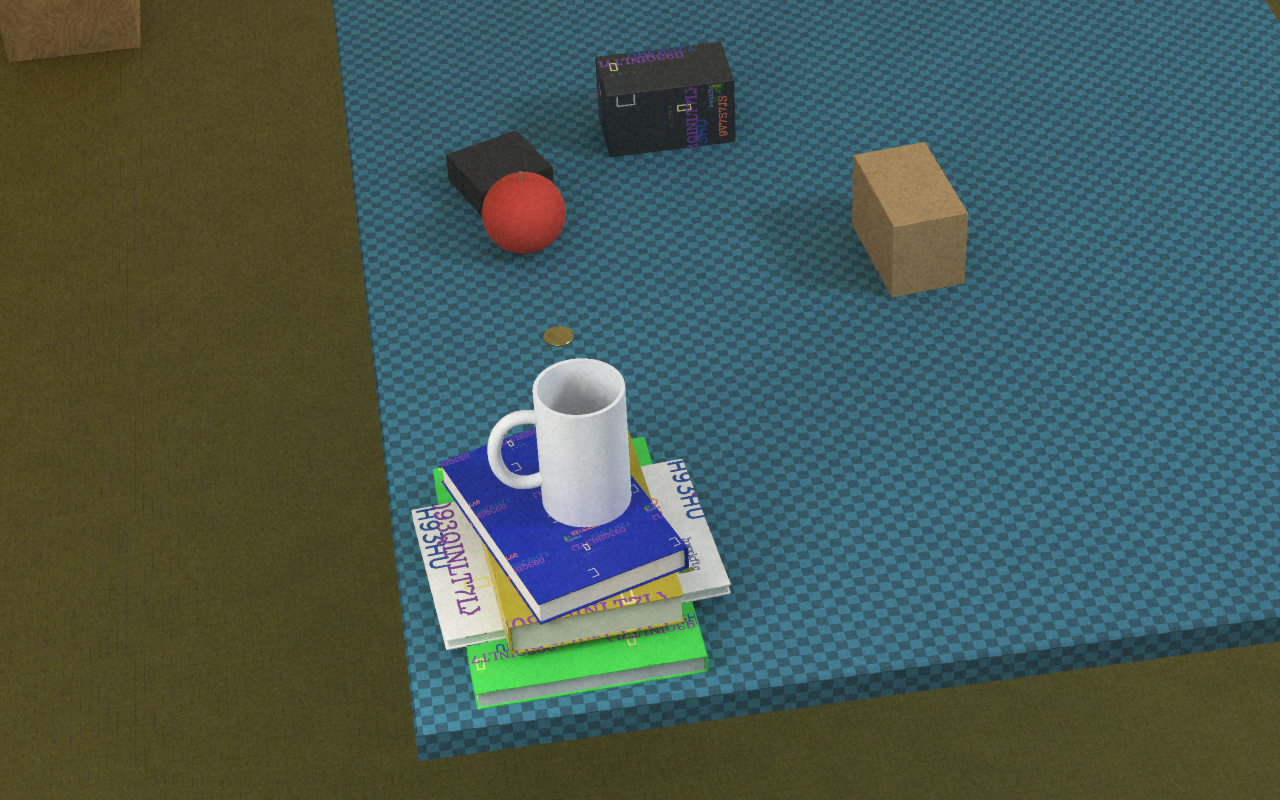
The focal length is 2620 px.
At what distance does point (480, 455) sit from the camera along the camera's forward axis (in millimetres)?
1965

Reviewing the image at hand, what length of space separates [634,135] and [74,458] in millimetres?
1285

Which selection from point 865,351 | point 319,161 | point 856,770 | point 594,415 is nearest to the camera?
point 594,415

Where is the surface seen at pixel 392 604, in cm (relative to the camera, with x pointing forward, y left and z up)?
(315.6, 29.8, -24.6)

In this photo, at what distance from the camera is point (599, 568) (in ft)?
6.12

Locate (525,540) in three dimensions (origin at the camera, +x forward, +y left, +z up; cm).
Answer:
(189.2, 8.3, -10.1)

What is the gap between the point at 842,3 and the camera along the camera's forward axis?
2571 mm

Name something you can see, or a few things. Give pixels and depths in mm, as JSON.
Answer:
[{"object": "box", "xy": [909, 219], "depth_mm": 2168}]

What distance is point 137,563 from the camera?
127.14 inches

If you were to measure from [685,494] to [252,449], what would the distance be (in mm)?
1491

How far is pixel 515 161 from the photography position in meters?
2.33

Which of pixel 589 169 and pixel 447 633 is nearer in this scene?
pixel 447 633

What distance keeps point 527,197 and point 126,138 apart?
1.85 meters

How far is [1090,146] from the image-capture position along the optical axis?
2368 mm

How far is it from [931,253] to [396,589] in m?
1.18

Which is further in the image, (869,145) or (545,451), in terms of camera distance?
(869,145)

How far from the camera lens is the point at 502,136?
236.6 centimetres

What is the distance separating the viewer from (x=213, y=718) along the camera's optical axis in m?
3.02
